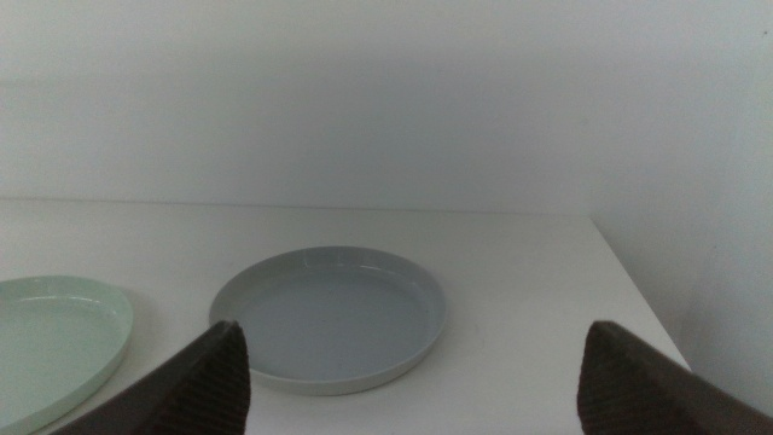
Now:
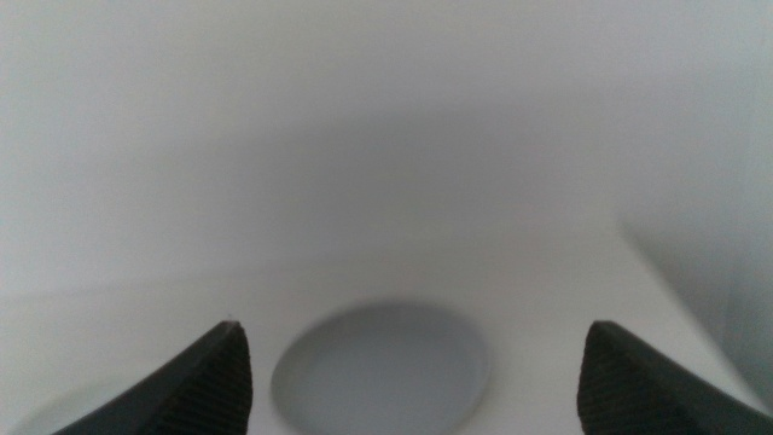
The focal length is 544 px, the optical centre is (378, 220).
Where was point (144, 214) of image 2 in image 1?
[113, 123]
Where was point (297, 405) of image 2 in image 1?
[244, 324]
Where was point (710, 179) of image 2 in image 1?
[690, 181]
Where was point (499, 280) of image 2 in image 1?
[469, 245]
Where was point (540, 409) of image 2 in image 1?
[494, 358]
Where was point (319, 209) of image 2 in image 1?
[298, 149]
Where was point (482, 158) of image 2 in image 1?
[471, 122]
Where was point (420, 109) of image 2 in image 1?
[418, 59]
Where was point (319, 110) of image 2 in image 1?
[314, 42]
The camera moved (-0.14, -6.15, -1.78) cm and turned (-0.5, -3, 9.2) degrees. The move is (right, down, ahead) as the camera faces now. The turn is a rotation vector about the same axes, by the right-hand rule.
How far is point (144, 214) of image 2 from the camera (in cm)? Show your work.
In image 1: (113, 123)
Lens distortion: small
Without the rotation = (113, 123) rotated by (0.5, 3, -9.2) degrees = (135, 161)
Shift in y = 161 − 214 = -53 px
Pixels from centre = 161 − 220 = -59 px
Depth = (focal length × move down − pixels from centre × move ahead) ÷ shift = (544 × (-6.15) − (-59) × (-1.78)) ÷ (-53) = (-3345.6 − 105.02) ÷ (-53) = -3450.62 ÷ (-53) = 65.1 cm
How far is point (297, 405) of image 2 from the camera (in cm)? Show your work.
In image 1: (244, 324)
Lens distortion: small
Without the rotation = (244, 324) rotated by (0.5, 3, -9.2) degrees = (292, 336)
Shift in y = 336 − 405 = -69 px
Pixels from centre = 336 − 220 = 116 px
Depth = (focal length × move down − pixels from centre × move ahead) ÷ shift = (544 × (-6.15) − 116 × (-1.78)) ÷ (-69) = (-3345.6 − (-206.48)) ÷ (-69) = -3139.12 ÷ (-69) = 45.5 cm
